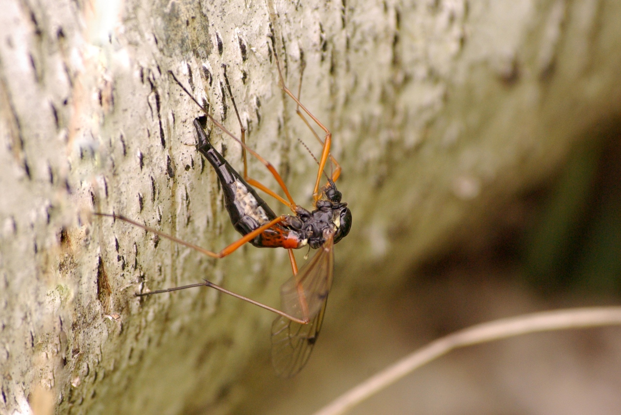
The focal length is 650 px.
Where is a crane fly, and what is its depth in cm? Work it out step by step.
Pixel: (279, 234)
Edge pixels: (224, 65), (308, 356)
Apparent span = √((308 − 224)² + (356 − 65)²) = 303 px
Real span ≈ 3.2 cm
Depth = focal length × real span / apparent span = 650 × 3.2 / 303 = 6.9 cm
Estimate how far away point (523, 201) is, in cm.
9.4
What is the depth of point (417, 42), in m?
0.066
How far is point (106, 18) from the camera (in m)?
0.048
